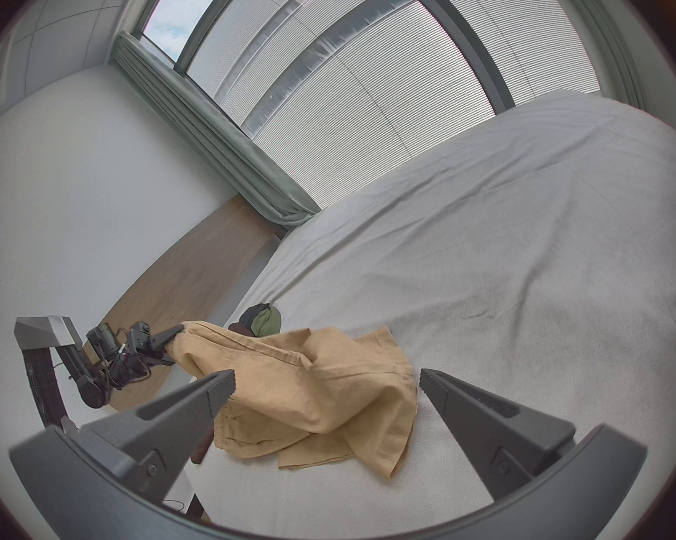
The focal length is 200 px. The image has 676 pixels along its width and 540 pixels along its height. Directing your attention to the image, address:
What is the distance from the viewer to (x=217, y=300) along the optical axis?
3.157 ft

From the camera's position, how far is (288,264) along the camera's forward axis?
0.912 m

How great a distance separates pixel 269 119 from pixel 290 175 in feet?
1.315

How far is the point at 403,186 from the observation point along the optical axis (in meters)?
0.698

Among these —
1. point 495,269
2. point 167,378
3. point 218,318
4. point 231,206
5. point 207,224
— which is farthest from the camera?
point 231,206

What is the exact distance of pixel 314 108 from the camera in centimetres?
96.2

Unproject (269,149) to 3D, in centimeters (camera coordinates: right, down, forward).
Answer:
(-45.9, -81.7, 117.8)

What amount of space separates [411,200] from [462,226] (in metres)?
0.260

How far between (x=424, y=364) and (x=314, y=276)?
1.490ft

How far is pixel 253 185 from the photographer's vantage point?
3.995 ft

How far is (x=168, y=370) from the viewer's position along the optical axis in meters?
0.645

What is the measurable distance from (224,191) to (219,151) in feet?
0.935

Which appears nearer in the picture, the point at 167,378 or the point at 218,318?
the point at 167,378

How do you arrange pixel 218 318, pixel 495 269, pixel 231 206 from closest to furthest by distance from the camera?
pixel 495 269
pixel 218 318
pixel 231 206

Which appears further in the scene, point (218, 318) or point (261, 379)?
point (218, 318)

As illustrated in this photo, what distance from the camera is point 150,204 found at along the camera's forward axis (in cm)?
83.3

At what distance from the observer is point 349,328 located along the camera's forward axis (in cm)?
36.9

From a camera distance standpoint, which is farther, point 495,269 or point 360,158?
point 360,158

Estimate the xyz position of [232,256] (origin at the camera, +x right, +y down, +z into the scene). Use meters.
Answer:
(-0.639, -0.087, 1.118)

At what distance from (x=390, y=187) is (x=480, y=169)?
39.2 centimetres

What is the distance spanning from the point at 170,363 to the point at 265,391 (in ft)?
0.671

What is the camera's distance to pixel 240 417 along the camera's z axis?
1.033 ft

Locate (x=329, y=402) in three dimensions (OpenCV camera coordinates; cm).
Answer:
(-0.8, 14.5, 19.2)
